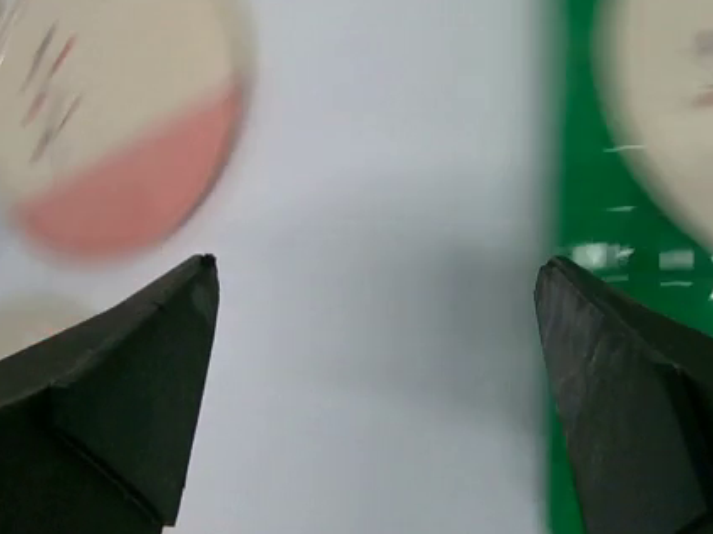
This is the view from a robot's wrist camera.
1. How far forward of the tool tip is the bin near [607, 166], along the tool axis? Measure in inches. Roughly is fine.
4 in
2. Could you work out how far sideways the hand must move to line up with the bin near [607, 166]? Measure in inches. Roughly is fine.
Right by 4 in
